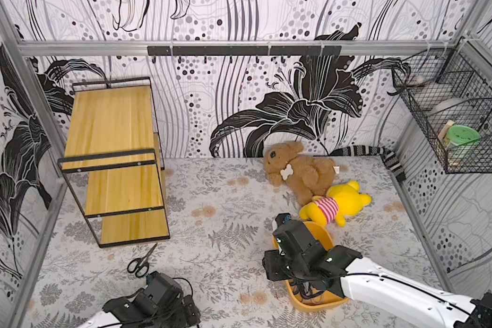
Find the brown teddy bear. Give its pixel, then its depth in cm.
(308, 178), 103.4 cm
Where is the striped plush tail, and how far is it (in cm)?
(392, 161), 123.3 cm
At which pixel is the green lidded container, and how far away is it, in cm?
(459, 134), 80.9 cm
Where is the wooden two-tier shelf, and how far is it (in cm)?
(116, 179), 94.9 cm
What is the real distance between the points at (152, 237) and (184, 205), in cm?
14.6
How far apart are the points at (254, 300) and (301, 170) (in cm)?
41.7
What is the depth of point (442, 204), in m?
1.033
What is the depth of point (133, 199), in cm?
90.7
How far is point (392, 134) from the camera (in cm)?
120.1
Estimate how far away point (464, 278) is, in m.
0.937
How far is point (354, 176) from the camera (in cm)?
118.8
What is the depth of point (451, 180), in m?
0.997
